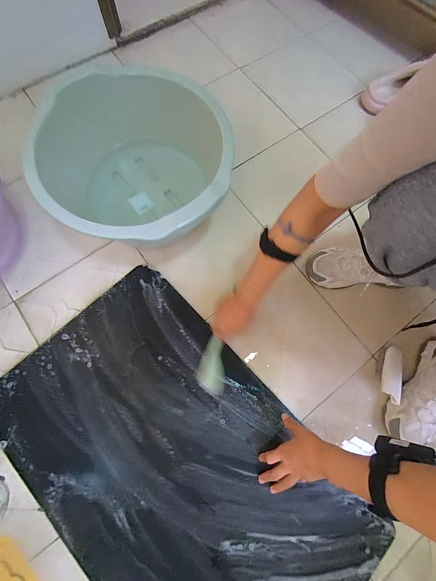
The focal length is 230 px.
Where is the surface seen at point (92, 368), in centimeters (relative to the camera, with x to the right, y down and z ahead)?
(-27.2, 16.8, 49.5)

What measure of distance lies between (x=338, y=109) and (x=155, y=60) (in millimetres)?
629

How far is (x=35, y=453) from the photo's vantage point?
453 millimetres

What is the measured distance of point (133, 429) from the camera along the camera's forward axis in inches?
18.48

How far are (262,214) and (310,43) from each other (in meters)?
0.641

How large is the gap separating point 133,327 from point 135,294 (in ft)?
0.253

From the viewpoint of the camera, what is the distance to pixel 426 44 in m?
0.755

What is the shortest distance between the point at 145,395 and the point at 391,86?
42.35 inches

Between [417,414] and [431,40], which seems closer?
[417,414]

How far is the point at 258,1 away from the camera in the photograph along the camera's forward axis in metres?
0.728

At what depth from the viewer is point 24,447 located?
0.455 m

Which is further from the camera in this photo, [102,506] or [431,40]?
[431,40]

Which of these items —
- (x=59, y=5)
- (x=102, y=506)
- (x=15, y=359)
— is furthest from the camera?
(x=59, y=5)

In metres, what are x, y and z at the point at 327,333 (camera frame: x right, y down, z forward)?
(0.257, 0.100, 0.539)

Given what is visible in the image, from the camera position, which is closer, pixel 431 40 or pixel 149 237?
pixel 149 237

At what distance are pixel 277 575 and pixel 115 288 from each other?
2.121 ft

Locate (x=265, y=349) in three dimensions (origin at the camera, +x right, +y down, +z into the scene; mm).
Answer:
(108, 133, 514)

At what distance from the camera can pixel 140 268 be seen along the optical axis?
55.4 centimetres

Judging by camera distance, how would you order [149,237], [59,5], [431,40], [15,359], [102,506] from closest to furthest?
1. [149,237]
2. [102,506]
3. [15,359]
4. [59,5]
5. [431,40]

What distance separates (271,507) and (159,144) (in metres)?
0.848

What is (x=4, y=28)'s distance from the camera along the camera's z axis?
2.152 ft

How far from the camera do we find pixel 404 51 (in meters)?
0.774

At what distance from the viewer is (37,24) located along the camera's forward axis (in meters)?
0.650
